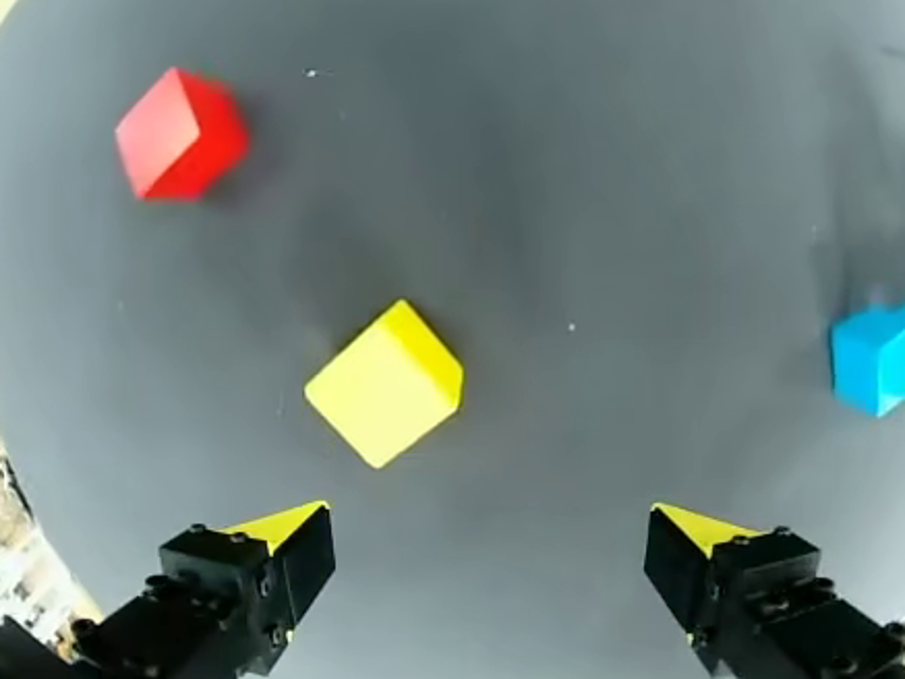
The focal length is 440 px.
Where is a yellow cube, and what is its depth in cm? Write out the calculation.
Pixel: (392, 384)
Edges: (350, 342), (428, 431)
Apparent span = √((428 - 350)² + (431 - 342)²) = 118 px
Actual span ≈ 3.1 cm
Depth = focal length × actual span / apparent span = 440 × 3.1 / 118 = 11.6 cm
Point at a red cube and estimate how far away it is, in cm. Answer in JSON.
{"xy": [185, 133], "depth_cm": 8.9}
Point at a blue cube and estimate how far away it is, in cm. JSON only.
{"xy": [862, 352], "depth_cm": 11.8}
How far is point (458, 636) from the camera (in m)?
0.177
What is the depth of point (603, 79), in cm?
11.4
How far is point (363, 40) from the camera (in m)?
0.109
